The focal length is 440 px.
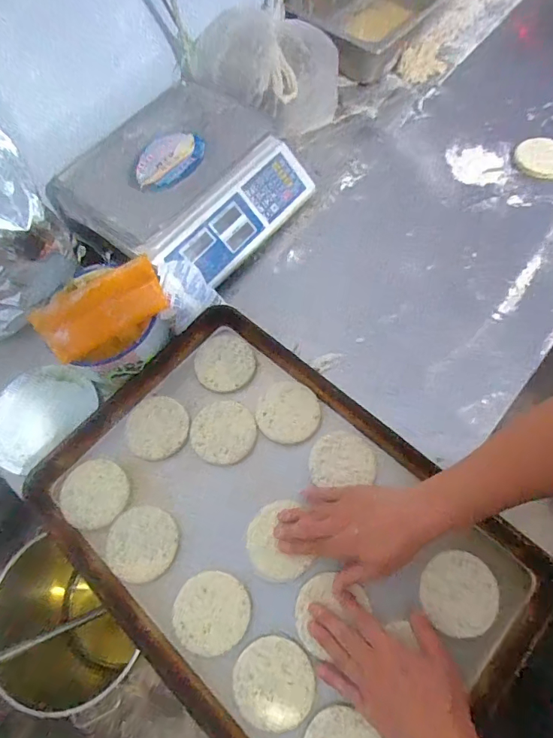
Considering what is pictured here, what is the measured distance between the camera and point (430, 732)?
432mm

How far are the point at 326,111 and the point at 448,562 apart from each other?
862mm

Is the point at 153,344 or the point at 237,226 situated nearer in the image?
the point at 153,344

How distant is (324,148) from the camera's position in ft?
2.920

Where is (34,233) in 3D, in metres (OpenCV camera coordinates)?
(-0.375, -0.210, 0.680)

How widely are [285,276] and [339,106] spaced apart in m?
0.456

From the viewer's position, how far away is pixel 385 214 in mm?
828

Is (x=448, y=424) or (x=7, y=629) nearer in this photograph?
(x=448, y=424)

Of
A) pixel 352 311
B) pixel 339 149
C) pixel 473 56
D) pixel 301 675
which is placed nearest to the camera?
pixel 301 675

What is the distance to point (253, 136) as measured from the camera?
0.803 metres

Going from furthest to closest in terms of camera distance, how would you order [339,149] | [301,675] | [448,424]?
[339,149] > [448,424] > [301,675]

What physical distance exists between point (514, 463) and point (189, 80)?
85.3cm

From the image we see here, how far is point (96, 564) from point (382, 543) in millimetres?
370

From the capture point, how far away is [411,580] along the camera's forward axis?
558 millimetres

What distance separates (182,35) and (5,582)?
1.220m

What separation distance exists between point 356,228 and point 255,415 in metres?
0.403

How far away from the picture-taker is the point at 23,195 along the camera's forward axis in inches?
25.78

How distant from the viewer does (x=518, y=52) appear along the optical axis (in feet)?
3.566

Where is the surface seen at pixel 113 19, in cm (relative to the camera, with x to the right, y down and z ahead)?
(-28.2, -60.7, 76.2)

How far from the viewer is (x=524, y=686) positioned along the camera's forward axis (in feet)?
1.643

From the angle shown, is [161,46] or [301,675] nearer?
[301,675]

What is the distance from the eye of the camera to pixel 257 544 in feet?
1.906

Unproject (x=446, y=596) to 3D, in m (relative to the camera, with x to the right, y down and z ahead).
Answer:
(0.212, 0.283, 0.546)
